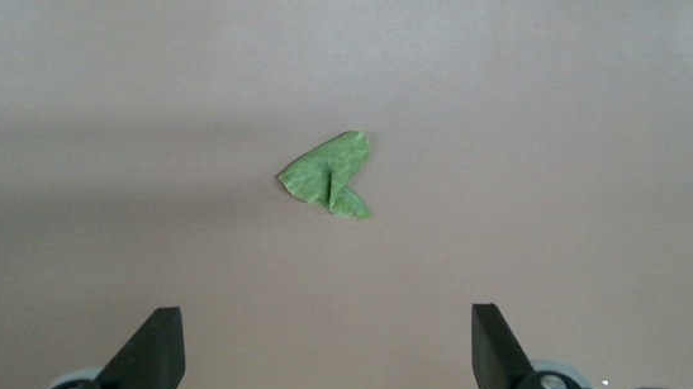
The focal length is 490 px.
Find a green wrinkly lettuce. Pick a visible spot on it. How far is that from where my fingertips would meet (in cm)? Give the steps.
Where the fingertips would meet: pixel (329, 312), depth: about 16.4 cm
Green wrinkly lettuce: pixel (331, 175), depth: about 60.2 cm
Ahead = object depth - fingertip depth = 60.2 - 16.4 = 43.8 cm
Right of the fingertips: about -2.6 cm
Down from the fingertips: about -0.9 cm
Distance = sqrt(ahead^2 + right^2 + down^2) = sqrt(43.8^2 + (-2.6)^2 + (-0.9)^2) = 43.9 cm
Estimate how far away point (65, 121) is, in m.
0.566
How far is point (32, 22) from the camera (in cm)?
54.6
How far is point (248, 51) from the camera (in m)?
0.581
